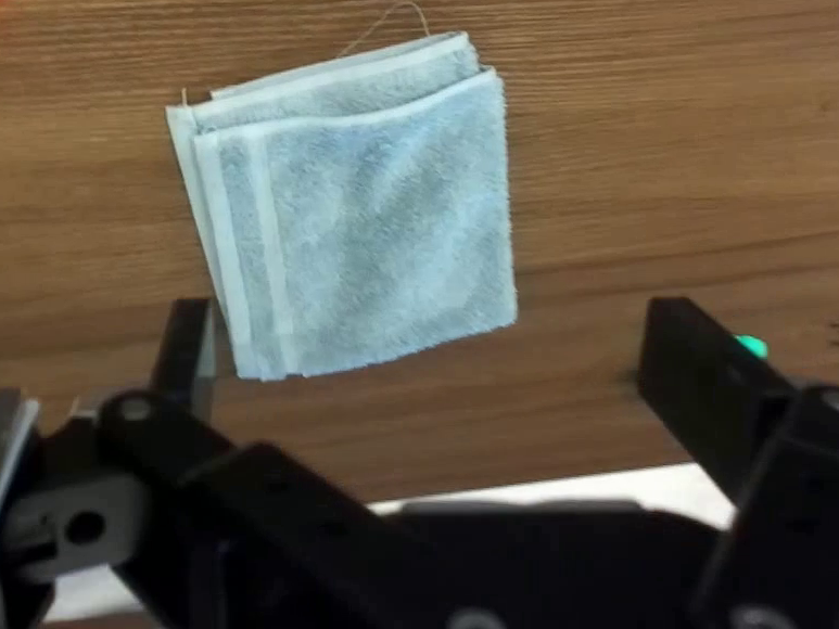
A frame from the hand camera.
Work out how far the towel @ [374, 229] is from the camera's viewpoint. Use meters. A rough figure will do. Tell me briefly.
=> In this image, the depth of the towel @ [374, 229] is roughly 0.46 meters.
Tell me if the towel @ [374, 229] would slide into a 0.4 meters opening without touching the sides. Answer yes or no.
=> Yes.
